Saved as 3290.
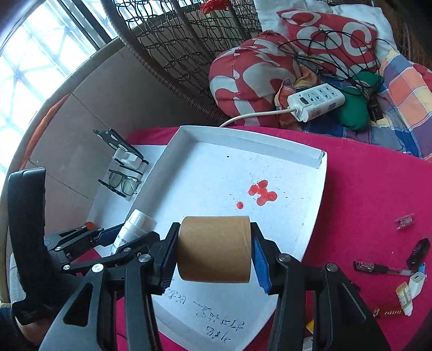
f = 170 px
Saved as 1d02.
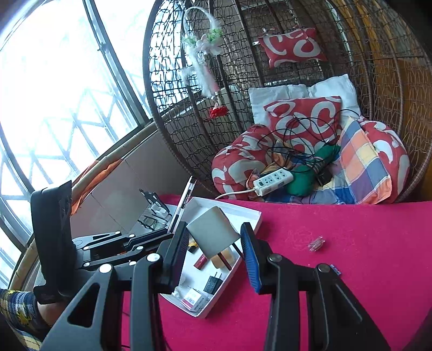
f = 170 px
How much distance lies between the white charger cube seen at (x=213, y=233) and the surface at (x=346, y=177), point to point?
That's roughly 21.1in.
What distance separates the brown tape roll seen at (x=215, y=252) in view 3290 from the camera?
3.8in or so.
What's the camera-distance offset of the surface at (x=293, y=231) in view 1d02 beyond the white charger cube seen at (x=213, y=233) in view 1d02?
Depth difference is 10.5in.
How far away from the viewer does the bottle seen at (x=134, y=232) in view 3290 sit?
The bottle seen at (x=134, y=232) in view 3290 sits about 6.3in away.
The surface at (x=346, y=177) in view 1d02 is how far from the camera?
About 16.4in from the camera.
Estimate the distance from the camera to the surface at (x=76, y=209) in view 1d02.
Approximately 16.9in.
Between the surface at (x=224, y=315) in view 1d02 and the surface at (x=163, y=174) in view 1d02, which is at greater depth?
The farther one is the surface at (x=163, y=174) in view 1d02.
